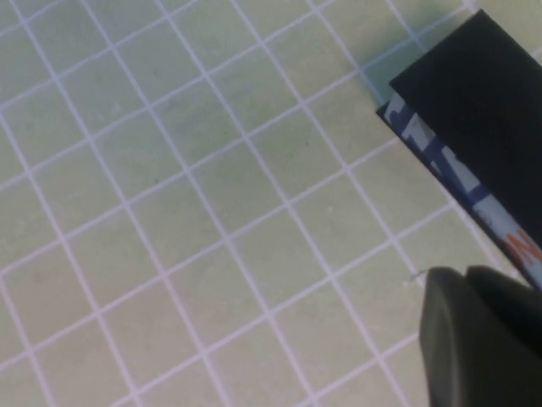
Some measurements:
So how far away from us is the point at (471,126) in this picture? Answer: 0.267m
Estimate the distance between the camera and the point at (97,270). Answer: 0.294m
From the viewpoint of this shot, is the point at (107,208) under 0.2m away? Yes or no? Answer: no
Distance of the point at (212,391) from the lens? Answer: 0.276m
